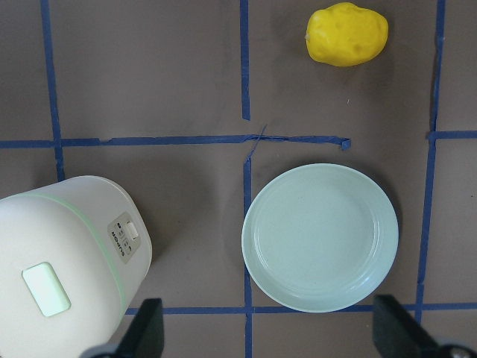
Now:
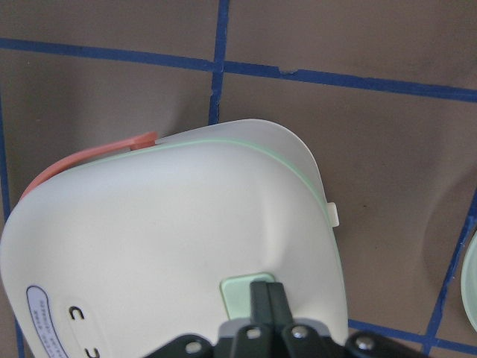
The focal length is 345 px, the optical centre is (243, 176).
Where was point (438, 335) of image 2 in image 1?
[253, 304]
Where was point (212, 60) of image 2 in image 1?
[52, 139]
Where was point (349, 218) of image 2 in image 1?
[171, 233]
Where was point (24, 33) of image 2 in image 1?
out of view
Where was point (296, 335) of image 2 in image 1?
on the gripper
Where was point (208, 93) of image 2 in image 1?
[54, 162]
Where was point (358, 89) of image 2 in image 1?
[153, 145]
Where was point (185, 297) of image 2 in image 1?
[3, 287]
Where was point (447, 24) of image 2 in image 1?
[195, 99]
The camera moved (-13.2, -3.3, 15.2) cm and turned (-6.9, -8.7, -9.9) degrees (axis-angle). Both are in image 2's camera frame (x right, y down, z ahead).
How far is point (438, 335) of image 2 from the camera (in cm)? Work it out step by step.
Match in image 1: (253, 304)
Lens distortion: small
Corrected for the turn = (253, 304) rotated by (6.9, 8.7, 9.9) degrees = (286, 264)
Parallax in x = 286 - 438 = -152 px
Pixels from centre = 286 - 243 = 43 px
Depth = (focal length * move right - pixels from centre * move ahead) / parallax = (345 * (-13.2) - 43 * 15.2) / (-152) = (-4554 - 653.6) / (-152) = -5207.6 / (-152) = 34.3 cm
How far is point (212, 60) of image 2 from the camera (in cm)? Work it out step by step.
Match in image 1: (52, 139)
Lens distortion: small
Corrected for the turn = (52, 139) rotated by (6.9, 8.7, 9.9) degrees = (124, 73)
Parallax in x = 124 - 212 = -88 px
Pixels from centre = 124 - 243 = -119 px
Depth = (focal length * move right - pixels from centre * move ahead) / parallax = (345 * (-13.2) - (-119) * 15.2) / (-88) = (-4554 - (-1808.8)) / (-88) = -2745.2 / (-88) = 31.2 cm
